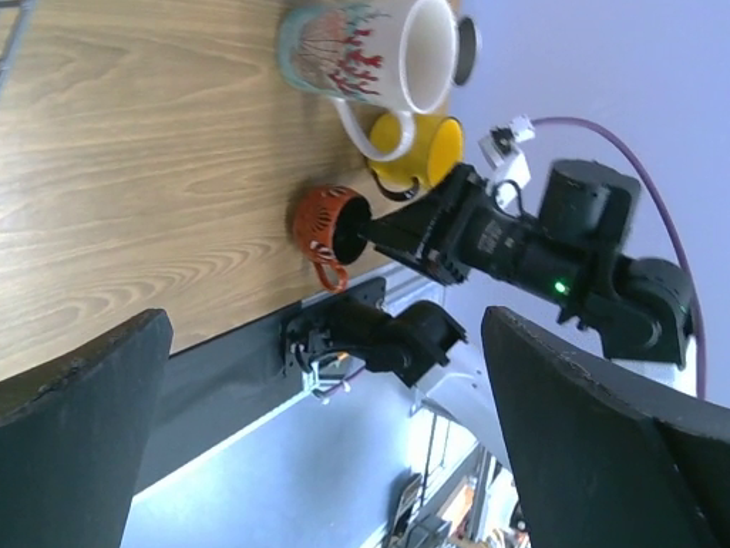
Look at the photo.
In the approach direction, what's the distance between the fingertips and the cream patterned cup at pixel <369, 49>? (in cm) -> 31.8 centimetres
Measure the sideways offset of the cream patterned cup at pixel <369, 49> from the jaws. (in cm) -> 3.3 centimetres right
